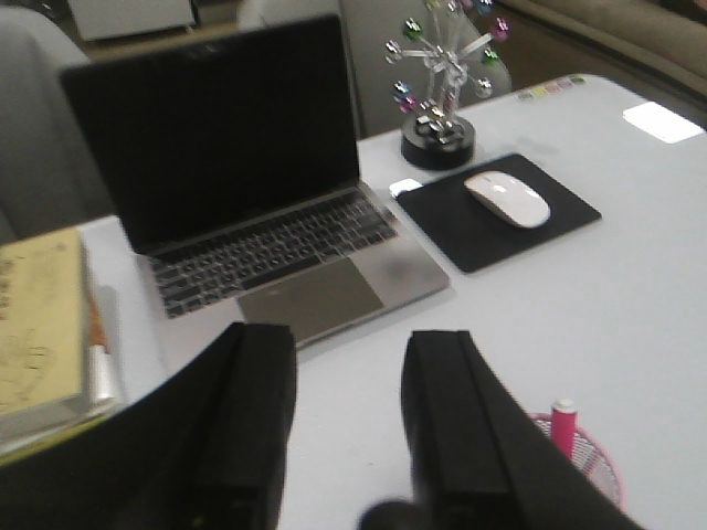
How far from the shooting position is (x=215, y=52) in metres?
0.564

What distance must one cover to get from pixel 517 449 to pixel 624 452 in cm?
45.2

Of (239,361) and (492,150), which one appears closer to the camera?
(239,361)

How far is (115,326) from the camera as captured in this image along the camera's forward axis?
0.565 meters

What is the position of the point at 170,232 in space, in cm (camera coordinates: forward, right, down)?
(63.8, -21.5, -0.9)

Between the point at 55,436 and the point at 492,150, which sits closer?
the point at 55,436

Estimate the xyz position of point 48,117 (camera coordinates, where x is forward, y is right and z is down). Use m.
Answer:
(0.833, -0.467, -0.187)

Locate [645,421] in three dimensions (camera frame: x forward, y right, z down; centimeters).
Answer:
(47.4, 25.3, 15.7)

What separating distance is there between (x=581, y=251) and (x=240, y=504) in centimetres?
62.5

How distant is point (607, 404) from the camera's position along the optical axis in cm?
48.7

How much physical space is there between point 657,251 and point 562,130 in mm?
263

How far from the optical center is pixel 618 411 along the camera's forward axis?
482 mm

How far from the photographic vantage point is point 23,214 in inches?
35.10

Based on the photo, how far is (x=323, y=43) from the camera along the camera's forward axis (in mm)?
611

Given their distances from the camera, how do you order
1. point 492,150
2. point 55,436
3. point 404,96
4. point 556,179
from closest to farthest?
point 55,436, point 404,96, point 556,179, point 492,150

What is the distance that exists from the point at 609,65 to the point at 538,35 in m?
0.237

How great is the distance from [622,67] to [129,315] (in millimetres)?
1220

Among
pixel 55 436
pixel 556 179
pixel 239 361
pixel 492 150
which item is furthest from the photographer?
pixel 492 150

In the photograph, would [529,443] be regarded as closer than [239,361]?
Yes

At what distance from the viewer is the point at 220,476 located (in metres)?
0.075

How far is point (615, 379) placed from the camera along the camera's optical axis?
1.660ft

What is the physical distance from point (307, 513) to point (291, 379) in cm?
37.1

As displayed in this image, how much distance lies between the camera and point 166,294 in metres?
0.583
